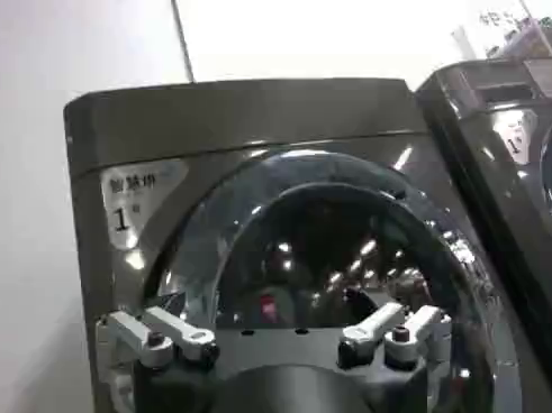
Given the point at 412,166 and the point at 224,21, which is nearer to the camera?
the point at 412,166

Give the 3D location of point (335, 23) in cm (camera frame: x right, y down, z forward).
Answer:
(31.1, -97.0, 197.7)

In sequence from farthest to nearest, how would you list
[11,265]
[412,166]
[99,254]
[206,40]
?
[206,40] > [11,265] > [412,166] > [99,254]

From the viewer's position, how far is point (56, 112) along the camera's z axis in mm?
1321

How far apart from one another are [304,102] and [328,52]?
138.3 centimetres

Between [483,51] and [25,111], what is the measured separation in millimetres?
2362

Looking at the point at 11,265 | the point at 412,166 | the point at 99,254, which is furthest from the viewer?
the point at 11,265

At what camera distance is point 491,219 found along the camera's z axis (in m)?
0.75

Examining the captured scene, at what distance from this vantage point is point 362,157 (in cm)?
65.8

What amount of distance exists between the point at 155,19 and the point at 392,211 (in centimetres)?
151.3

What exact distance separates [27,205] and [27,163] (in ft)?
0.52

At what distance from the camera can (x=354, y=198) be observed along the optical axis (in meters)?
0.60

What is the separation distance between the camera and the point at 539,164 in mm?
798

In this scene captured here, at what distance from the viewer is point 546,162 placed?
807mm

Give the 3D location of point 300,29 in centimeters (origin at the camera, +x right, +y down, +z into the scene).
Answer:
(12.2, -89.4, 188.3)

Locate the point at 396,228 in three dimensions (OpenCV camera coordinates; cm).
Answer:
(19.1, 3.5, 60.8)

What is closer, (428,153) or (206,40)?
(428,153)

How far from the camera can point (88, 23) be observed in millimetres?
1503

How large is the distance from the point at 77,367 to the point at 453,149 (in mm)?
1170

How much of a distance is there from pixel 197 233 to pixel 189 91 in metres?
0.24

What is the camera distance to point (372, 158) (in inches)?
26.20

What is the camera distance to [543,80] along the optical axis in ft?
3.01

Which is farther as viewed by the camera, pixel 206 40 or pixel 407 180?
pixel 206 40
